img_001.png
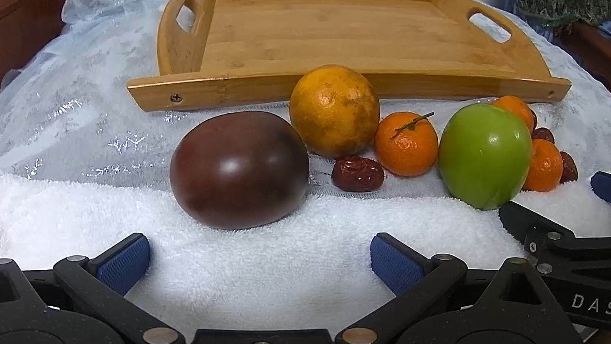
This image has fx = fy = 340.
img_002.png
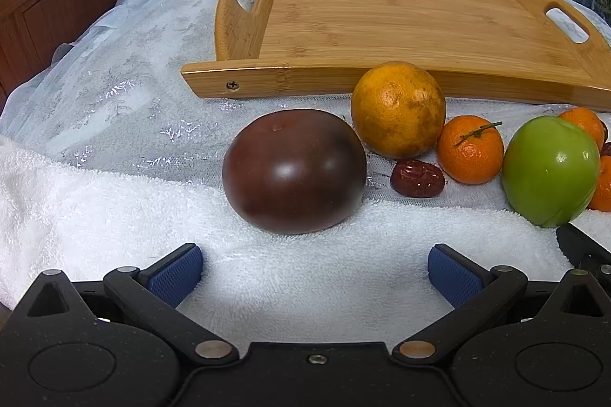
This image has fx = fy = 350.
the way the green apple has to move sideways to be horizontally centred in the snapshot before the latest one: left.
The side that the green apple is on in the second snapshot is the right.
